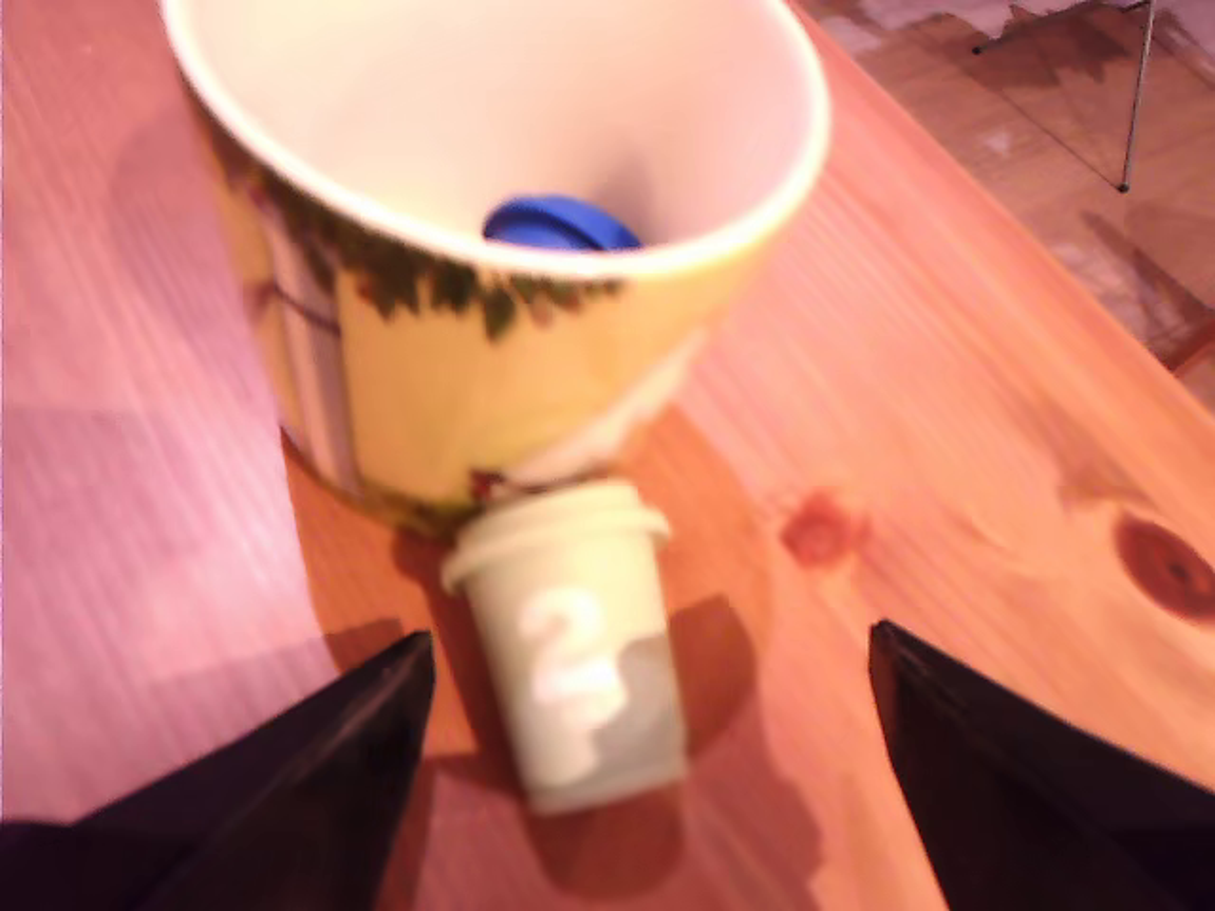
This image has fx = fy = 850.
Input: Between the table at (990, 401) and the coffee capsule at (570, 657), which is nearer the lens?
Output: The coffee capsule
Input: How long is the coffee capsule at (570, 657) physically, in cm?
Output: Roughly 4.4 cm
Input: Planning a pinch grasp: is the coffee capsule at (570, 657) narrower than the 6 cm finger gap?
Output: Yes
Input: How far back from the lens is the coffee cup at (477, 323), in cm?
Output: Roughly 9.4 cm
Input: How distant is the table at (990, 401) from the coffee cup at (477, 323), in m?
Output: Roughly 0.151 m
